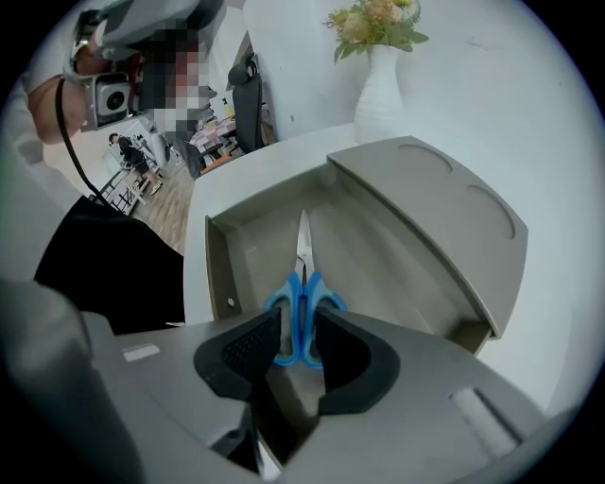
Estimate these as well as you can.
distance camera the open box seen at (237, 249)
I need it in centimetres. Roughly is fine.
17 cm.
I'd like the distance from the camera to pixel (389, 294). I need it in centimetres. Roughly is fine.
11 cm.
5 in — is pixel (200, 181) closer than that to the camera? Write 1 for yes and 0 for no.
0
